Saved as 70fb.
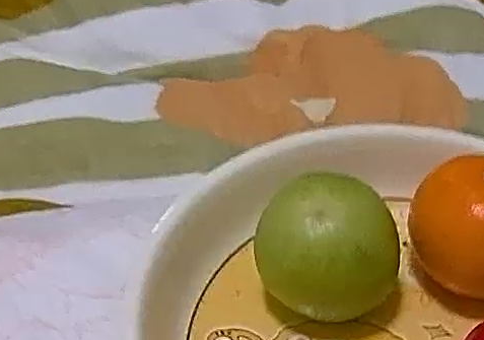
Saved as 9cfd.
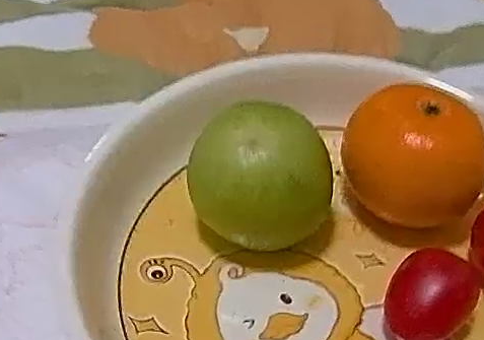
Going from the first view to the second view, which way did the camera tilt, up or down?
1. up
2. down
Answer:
2
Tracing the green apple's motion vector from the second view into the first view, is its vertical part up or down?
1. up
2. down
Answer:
2
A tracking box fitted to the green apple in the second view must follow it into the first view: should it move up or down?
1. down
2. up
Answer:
1
